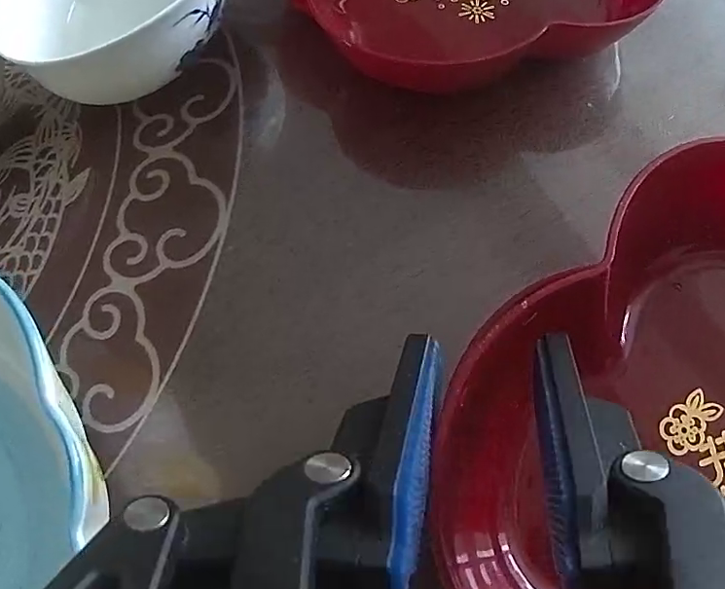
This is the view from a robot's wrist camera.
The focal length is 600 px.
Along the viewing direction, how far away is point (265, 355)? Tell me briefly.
19.3 cm or so.
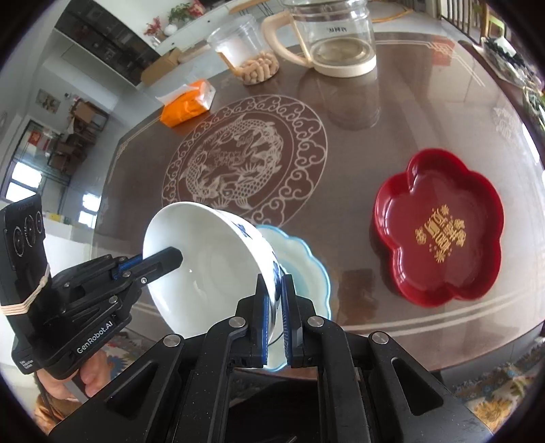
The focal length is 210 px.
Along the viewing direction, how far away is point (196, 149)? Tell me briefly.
42.5 cm or so.
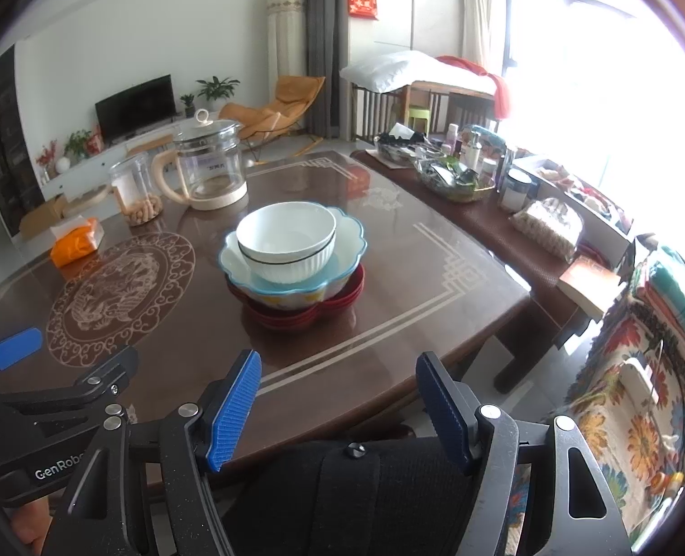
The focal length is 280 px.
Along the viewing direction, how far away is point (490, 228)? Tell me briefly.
64.4 cm or so.
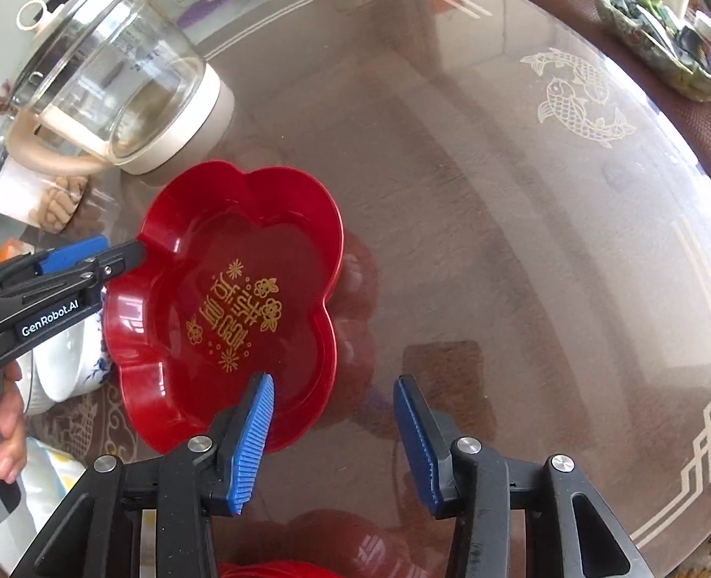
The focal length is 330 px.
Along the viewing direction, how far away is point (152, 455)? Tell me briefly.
19.3 cm or so.
